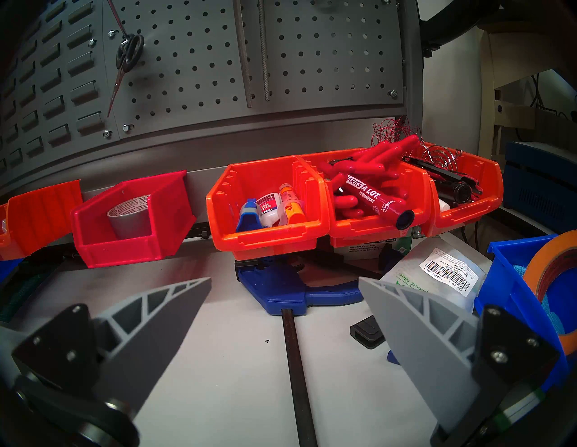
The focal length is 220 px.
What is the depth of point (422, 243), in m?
0.257
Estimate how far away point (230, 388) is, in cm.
18.2
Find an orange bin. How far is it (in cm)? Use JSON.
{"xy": [271, 174], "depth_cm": 32.1}
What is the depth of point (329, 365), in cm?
19.3
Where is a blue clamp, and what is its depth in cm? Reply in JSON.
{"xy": [273, 281], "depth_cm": 27.8}
